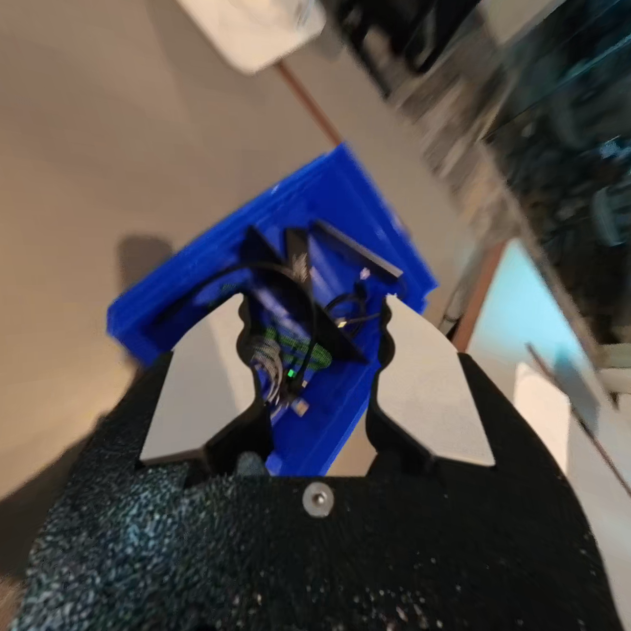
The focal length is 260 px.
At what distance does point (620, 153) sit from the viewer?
6.986 feet

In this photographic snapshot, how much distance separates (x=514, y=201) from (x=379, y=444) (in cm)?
308.6

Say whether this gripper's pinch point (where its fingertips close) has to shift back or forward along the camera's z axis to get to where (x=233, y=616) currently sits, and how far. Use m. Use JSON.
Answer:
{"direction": "back", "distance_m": 0.106}

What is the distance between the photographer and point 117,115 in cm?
27.8

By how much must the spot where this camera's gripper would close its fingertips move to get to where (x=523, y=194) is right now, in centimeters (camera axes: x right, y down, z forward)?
(194.0, -112.4, 232.8)

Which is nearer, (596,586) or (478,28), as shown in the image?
(596,586)

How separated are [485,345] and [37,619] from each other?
0.528 m

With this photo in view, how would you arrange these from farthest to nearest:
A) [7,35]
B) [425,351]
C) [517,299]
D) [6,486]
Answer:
[517,299], [7,35], [6,486], [425,351]

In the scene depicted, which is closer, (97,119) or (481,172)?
(97,119)

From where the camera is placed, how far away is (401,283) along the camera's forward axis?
14.67 inches

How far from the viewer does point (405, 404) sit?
72 mm

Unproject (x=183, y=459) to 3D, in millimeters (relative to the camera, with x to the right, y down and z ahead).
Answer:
(-30, 33, 60)

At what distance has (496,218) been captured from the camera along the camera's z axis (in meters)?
2.168

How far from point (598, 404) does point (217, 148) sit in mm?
1019

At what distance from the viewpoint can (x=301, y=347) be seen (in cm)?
33.5

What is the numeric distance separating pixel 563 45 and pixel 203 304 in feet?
14.542

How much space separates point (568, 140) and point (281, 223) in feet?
9.343

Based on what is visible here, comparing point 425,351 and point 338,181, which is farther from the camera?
point 338,181

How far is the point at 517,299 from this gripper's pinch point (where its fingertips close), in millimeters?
557

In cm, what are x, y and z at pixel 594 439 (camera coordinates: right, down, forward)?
(67.6, 30.2, 64.2)

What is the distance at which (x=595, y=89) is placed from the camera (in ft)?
6.761

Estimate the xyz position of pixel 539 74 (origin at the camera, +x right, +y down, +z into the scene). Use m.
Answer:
(2.401, -2.580, 2.833)

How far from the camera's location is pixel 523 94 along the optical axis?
2724 millimetres

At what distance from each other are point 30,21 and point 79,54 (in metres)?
0.038

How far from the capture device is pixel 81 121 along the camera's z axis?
0.858 feet

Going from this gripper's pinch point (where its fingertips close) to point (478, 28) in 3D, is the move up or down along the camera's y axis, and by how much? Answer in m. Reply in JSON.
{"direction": "up", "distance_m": 2.646}

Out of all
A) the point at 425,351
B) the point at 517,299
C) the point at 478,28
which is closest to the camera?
the point at 425,351
